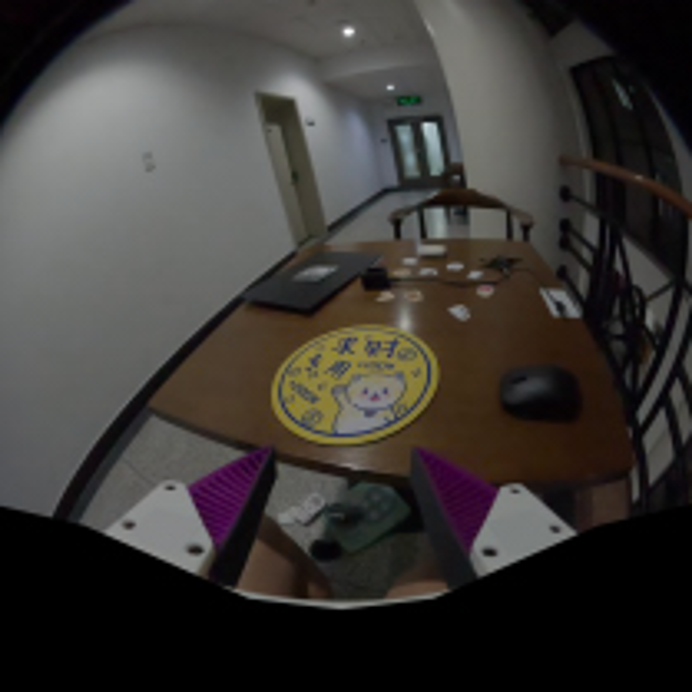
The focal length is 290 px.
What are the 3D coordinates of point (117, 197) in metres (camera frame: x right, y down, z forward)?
(-1.355, -0.891, 1.113)

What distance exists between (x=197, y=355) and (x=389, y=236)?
128.48 inches

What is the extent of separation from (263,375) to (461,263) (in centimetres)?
49.9

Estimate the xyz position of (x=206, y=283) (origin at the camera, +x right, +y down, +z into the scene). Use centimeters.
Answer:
(-107.7, -49.0, 203.3)

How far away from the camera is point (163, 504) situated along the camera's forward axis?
0.077 metres

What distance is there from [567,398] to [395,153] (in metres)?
6.948

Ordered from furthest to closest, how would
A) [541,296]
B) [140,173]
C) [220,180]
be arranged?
[220,180]
[140,173]
[541,296]

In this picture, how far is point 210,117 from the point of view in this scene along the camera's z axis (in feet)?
5.066

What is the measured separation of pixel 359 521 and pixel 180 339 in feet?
5.630

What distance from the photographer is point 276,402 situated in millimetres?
365

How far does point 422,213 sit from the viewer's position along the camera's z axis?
1333 mm

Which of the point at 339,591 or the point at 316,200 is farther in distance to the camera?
the point at 316,200

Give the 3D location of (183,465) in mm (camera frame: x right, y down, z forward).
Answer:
(-825, 609, 1217)

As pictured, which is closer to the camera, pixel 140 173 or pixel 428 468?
pixel 428 468

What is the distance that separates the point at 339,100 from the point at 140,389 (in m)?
5.074

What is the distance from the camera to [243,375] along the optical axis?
0.428 metres

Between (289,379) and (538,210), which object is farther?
(538,210)

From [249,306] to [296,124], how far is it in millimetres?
3443

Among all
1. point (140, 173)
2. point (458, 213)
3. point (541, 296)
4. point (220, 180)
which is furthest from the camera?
point (458, 213)

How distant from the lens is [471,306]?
46.3 centimetres

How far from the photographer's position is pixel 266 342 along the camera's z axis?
1.619 feet

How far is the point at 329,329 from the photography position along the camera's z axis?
485 millimetres

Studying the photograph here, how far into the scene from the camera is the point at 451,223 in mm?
3584
